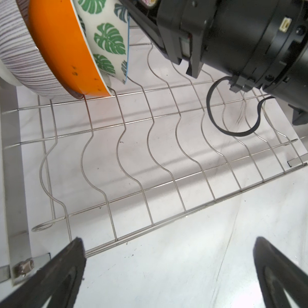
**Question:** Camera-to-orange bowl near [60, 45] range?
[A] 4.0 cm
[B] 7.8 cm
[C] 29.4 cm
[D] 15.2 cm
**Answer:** [D]

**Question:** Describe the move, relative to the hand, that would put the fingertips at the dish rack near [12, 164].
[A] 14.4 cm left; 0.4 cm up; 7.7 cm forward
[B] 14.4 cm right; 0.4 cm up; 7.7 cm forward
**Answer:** [A]

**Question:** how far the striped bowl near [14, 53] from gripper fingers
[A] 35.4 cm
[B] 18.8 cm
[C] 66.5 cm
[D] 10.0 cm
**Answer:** [B]

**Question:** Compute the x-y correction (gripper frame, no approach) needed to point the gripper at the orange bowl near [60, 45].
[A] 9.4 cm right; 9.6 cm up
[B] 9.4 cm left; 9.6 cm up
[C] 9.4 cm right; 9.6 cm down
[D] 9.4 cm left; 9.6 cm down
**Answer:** [B]

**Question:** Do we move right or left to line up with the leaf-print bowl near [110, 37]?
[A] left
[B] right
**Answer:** [A]

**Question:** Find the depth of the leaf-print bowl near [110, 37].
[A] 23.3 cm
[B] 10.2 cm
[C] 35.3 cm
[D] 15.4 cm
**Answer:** [D]

